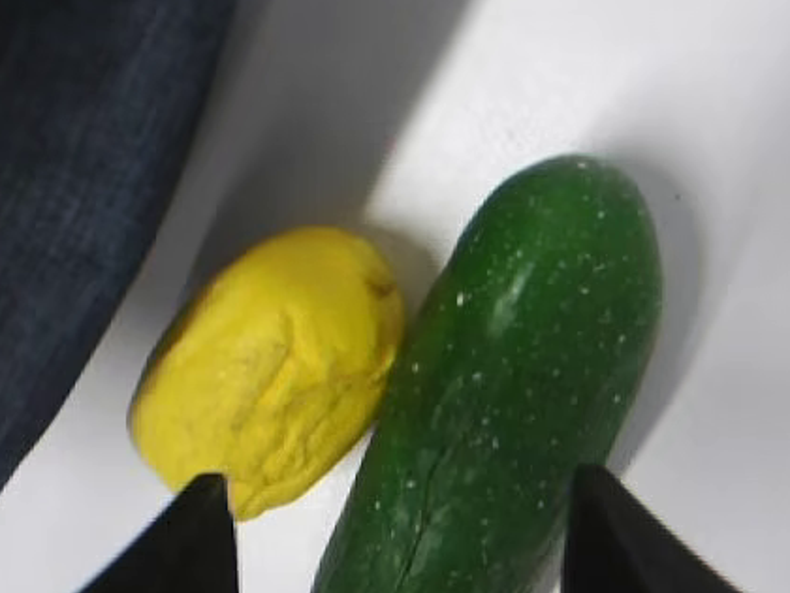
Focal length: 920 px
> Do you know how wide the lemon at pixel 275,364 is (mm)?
46 millimeters
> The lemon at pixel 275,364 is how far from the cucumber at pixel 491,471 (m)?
0.048 meters
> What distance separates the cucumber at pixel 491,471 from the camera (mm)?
177 millimeters
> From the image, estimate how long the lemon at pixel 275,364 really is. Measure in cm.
6.8 centimeters
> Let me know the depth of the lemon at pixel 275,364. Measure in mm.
185 millimeters
